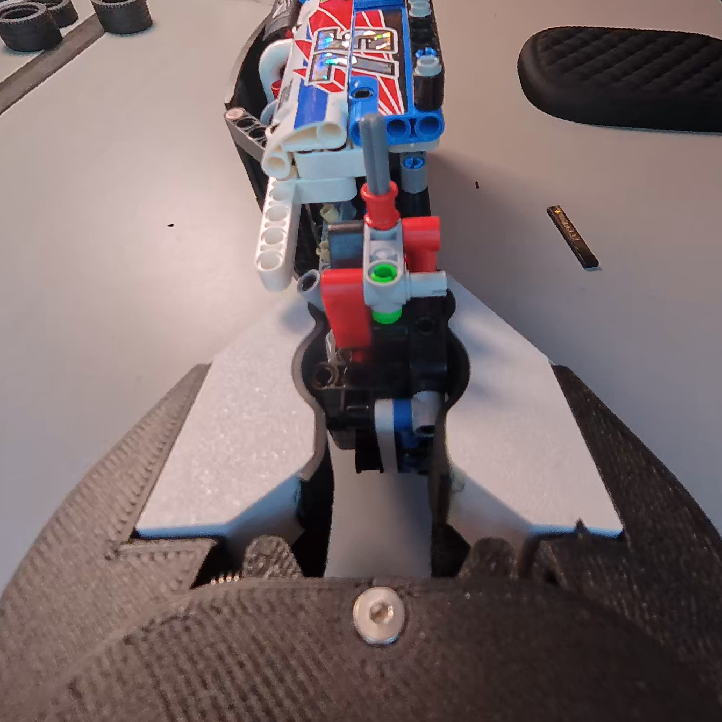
Input: Camera-to-spot at column 332, row 22 range in cm? Tell me briefly.
Output: Roughly 12.8 cm.
Input: Estimate the camera's range to the spot at column 240, row 35. (in cm) Tell me briefly.
Output: Estimated at 36.7 cm.
Input: Along the viewing direction, how far away is the spot at column 246, row 94 in cm? Answer in a sentence.
Output: I'd say 15.5 cm.
Input: How far does the spot at column 300, row 479 lie from the point of view of this shot in cm? Answer in a sentence.
Output: The depth is 7.3 cm.
Input: The spot at column 504, row 114 or the spot at column 510, row 522, which one's closer? Tell me briefly.
Output: The spot at column 510, row 522.
Input: Please give distance of the spot at column 246, row 94 from the spot at column 240, row 35. (in cm) Tell me briefly.
Output: About 29.6 cm.
Input: Please report the distance between the lens and the spot at column 545, row 307. (in cm) Answer in a sentence.
Output: It's roughly 21.3 cm from the lens.
